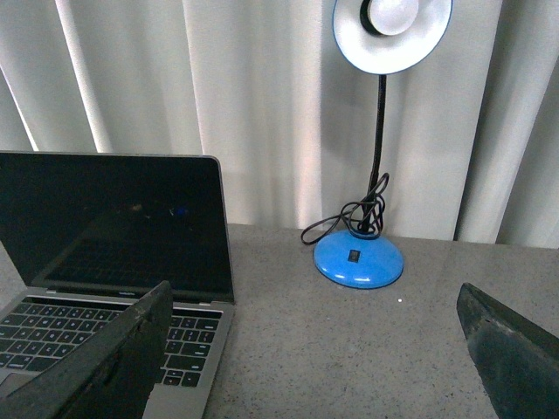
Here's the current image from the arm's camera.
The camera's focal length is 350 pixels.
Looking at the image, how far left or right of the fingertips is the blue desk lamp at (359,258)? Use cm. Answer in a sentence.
The TCP must translate sideways to align with the blue desk lamp at (359,258), by 10.8 cm to the right.
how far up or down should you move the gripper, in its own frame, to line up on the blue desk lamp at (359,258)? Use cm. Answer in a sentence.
The gripper's vertical error to the blue desk lamp at (359,258), expressed in its own frame, is 24.6 cm down.
